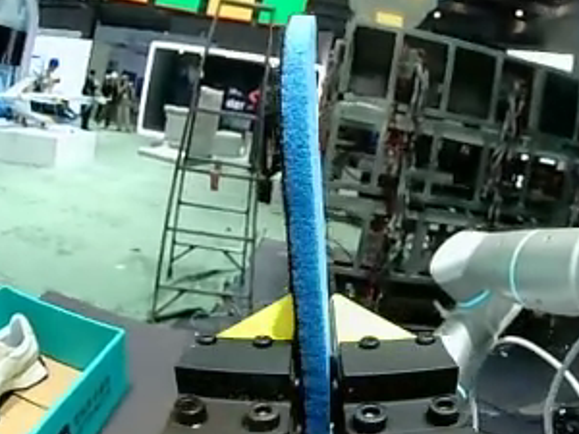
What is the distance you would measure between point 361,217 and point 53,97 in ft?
16.046

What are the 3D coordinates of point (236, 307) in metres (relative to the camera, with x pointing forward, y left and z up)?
(2.736, 0.366, -0.623)

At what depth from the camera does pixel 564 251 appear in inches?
13.38

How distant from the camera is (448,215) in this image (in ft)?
7.177

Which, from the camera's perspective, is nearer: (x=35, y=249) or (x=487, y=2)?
(x=35, y=249)

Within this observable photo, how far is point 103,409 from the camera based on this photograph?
604mm

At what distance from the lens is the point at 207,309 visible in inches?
104.82

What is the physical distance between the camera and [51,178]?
451.7 cm

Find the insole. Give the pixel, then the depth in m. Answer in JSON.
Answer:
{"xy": [302, 230], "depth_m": 0.091}

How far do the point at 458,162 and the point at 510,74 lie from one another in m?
0.607

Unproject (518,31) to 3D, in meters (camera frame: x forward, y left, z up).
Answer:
(5.791, -3.987, 3.145)

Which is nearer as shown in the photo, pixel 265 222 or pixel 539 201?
pixel 539 201

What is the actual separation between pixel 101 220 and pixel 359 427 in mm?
4108

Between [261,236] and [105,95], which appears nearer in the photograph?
[261,236]

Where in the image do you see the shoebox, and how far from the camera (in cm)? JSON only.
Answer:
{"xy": [51, 429], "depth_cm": 43.1}

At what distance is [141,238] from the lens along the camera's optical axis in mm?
3619

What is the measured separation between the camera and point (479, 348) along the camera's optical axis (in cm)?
56.2

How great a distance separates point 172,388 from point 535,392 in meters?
2.126

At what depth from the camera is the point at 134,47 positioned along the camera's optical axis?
245.67 inches
